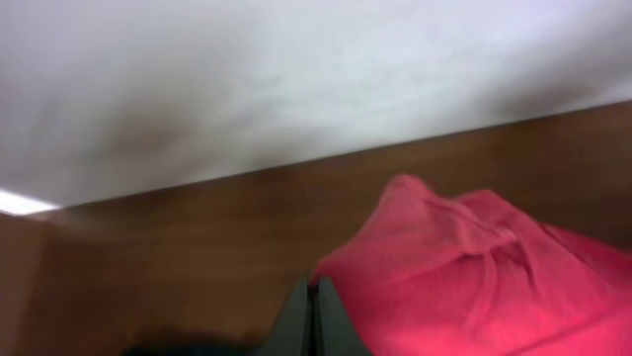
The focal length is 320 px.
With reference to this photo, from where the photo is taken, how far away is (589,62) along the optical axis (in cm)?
29.4

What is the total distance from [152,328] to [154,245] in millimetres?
119

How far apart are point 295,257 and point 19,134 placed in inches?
13.69

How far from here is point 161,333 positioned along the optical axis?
43.0cm

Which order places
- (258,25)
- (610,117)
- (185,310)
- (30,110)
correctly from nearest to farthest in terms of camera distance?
(258,25) → (30,110) → (610,117) → (185,310)

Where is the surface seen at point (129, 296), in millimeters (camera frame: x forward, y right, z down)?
(470, -277, 174)

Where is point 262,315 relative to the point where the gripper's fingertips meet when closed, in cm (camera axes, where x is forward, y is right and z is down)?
(29.9, -6.7, 13.6)

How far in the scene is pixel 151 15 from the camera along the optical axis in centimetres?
22.7

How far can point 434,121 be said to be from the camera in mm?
375

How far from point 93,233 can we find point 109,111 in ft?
1.048

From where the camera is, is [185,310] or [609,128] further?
[185,310]

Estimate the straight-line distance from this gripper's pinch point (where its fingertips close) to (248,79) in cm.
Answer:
24.4

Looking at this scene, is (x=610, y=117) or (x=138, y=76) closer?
(x=138, y=76)

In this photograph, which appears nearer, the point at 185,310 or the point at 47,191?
the point at 185,310

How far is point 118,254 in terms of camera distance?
1.668 ft

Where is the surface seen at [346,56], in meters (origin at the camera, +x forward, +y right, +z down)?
(0.275, 0.025, -0.104)

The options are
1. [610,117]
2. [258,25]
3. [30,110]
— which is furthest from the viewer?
[610,117]

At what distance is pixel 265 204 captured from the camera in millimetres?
453

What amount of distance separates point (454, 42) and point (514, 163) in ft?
0.583

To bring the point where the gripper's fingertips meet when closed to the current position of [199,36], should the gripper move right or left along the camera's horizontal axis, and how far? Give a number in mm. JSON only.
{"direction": "left", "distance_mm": 89}

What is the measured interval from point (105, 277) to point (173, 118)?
0.320 metres

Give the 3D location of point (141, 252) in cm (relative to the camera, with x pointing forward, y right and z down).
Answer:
(49.4, -27.2, 11.5)

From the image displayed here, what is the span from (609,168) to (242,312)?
445mm

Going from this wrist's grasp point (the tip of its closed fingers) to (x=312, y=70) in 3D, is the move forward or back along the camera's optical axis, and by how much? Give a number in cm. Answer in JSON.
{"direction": "forward", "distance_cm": 19.3}

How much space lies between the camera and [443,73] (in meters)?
0.301

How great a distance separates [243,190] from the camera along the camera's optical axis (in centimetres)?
47.5

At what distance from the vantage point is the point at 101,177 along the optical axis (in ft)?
1.575
